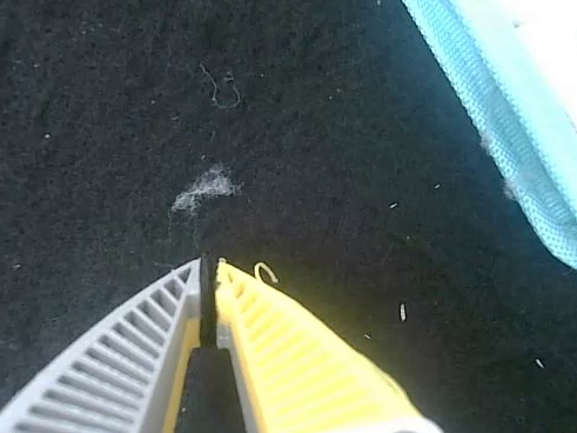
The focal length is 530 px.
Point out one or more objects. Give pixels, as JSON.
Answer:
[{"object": "mesh-textured pouch", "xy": [510, 80]}]

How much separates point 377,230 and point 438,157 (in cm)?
3.4

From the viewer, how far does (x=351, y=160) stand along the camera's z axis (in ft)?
0.611

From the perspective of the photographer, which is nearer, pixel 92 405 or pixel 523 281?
pixel 92 405

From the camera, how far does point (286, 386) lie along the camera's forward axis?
99 mm

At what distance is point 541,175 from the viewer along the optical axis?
0.166 metres

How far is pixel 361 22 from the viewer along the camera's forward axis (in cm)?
19.1

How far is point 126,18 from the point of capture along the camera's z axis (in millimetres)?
183

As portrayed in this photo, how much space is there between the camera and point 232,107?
184 millimetres

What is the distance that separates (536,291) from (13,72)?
193 millimetres

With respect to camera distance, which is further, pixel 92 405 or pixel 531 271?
pixel 531 271

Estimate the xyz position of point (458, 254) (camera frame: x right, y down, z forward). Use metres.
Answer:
(0.058, 0.013, 0.187)

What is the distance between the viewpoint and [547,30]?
7.02 inches

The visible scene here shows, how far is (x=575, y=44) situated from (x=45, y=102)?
0.177m

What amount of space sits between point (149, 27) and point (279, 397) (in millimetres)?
139

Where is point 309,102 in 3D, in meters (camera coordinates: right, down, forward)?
(0.007, -0.040, 0.187)

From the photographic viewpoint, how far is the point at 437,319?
185 mm
